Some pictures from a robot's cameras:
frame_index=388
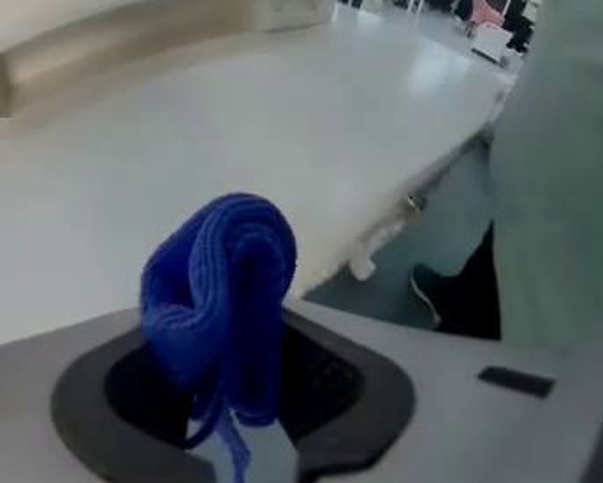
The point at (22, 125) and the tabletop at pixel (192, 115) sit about 20.1 cm from each other.
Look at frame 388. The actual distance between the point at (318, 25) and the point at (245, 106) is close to 27.9 cm.
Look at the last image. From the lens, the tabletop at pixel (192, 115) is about 21.1 cm away.
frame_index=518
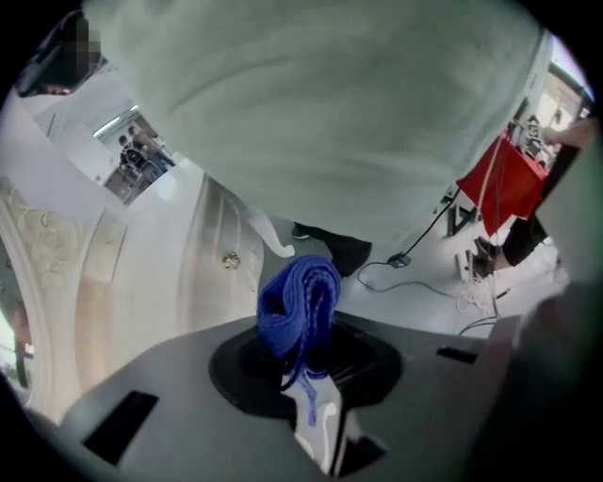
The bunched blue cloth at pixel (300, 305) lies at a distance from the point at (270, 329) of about 2.2 cm.
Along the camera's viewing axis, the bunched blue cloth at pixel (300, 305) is 7.8 cm out.
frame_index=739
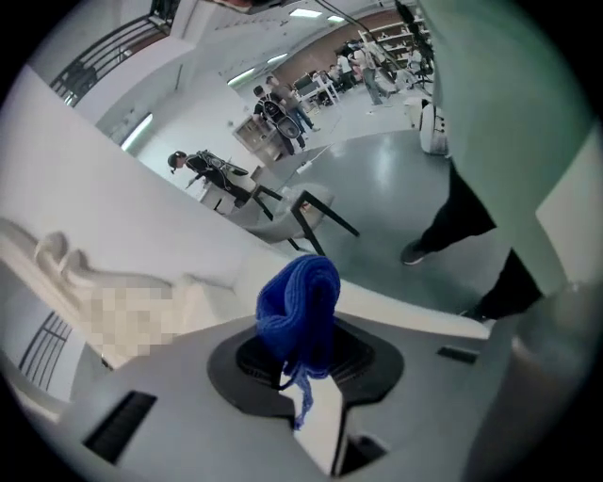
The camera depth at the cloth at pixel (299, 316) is 7.3 cm.
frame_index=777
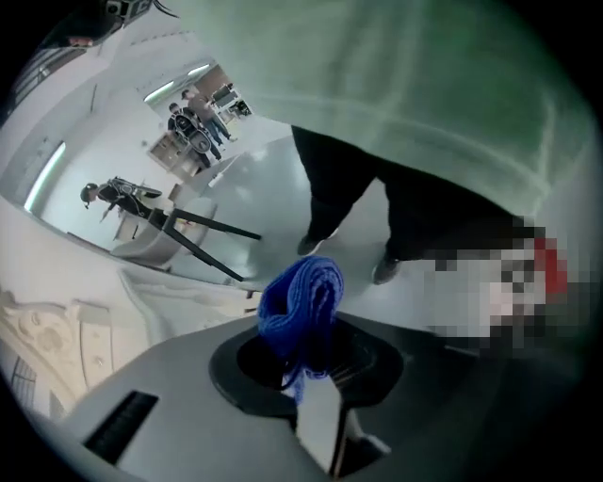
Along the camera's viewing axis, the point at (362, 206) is 94.2 cm out.
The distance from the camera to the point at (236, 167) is 180.9 cm.
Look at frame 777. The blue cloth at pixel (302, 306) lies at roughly 7.6 cm from the camera.
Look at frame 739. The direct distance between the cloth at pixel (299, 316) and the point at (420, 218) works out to 115.6 cm.
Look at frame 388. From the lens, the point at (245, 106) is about 22.9 cm away.
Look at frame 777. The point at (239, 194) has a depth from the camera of 145.8 cm.
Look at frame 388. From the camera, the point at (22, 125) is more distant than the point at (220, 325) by 8.2 cm.
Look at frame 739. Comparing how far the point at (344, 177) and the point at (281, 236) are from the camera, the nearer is the point at (281, 236).
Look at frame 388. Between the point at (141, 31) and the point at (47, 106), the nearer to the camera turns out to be the point at (47, 106).
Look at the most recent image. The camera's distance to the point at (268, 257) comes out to 100.5 cm.
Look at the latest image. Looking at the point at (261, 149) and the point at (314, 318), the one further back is the point at (261, 149).
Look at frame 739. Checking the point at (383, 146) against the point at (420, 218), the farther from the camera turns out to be the point at (383, 146).
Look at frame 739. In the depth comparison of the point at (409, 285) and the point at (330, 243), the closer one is the point at (409, 285).
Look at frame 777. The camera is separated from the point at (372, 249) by 81.2 cm.
